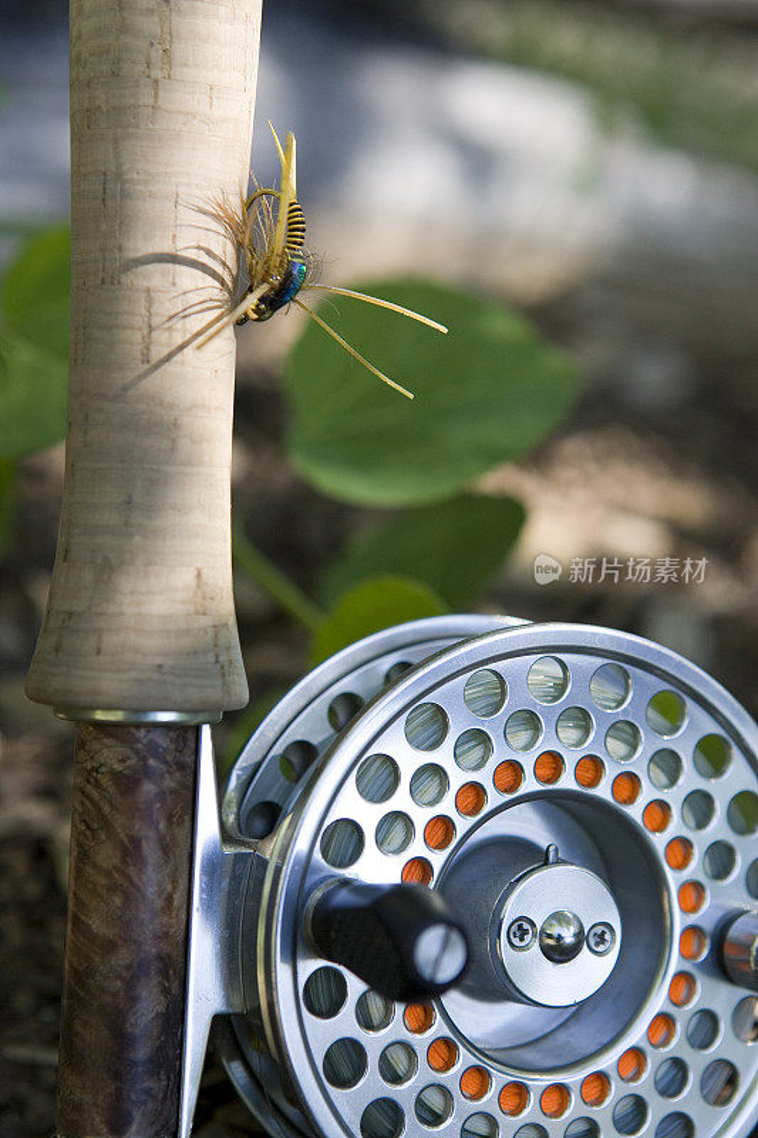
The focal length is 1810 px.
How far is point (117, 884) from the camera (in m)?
0.268
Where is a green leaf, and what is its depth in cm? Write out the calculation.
Position in the image: (448, 406)
Endpoints: (292, 428), (570, 363)
Span in the image = sqrt((570 - 292)**2 + (428 - 363)**2) = 285 px
Actual span ~ 6.6 cm
Depth = focal length * actual span / span in the image = 1810 * 6.6 / 285 = 41.9 cm
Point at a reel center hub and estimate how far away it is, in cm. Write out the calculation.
Position in the image: (558, 933)
Endpoints: (551, 1006), (556, 851)
Span in the image = sqrt((556 - 551)**2 + (1006 - 851)**2) = 155 px
Actual span ~ 2.4 cm
Depth = focal length * actual span / span in the image = 1810 * 2.4 / 155 = 28.0 cm
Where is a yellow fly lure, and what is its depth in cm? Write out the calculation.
Position in the image: (283, 262)
Endpoints: (241, 199), (411, 399)
Span in the image = sqrt((411 - 241)**2 + (399 - 199)**2) = 262 px
Actual span ~ 4.1 cm
Depth = focal length * actual span / span in the image = 1810 * 4.1 / 262 = 28.3 cm
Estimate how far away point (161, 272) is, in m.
0.273
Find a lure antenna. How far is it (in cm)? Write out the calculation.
Position in the image: (285, 192)
Endpoints: (275, 263), (289, 131)
Span in the image = sqrt((289 - 275)**2 + (263 - 131)**2) = 133 px
Actual span ~ 2.0 cm
Depth = focal length * actual span / span in the image = 1810 * 2.0 / 133 = 27.2 cm
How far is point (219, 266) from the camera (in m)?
0.279
